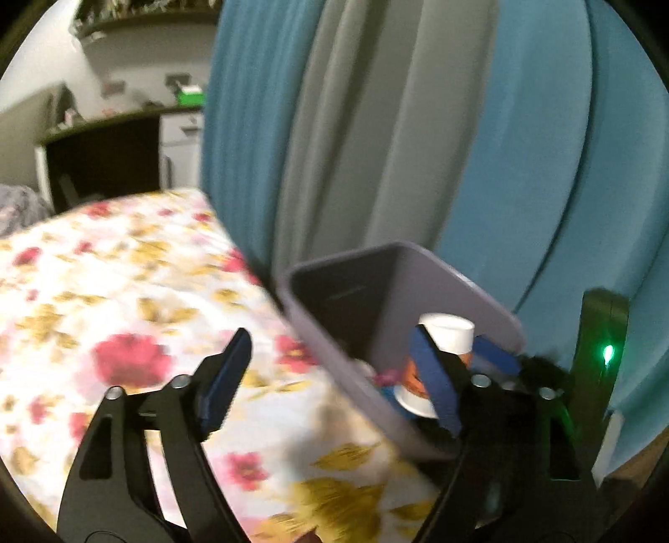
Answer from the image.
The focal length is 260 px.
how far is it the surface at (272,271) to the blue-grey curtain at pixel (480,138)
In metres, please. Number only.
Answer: 0.508
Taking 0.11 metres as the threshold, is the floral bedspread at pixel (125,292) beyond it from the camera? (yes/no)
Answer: Yes
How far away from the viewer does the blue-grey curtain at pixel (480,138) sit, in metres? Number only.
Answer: 0.274
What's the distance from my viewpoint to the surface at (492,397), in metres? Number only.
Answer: 0.064
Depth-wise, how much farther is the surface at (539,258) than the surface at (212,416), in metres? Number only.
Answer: 0.164
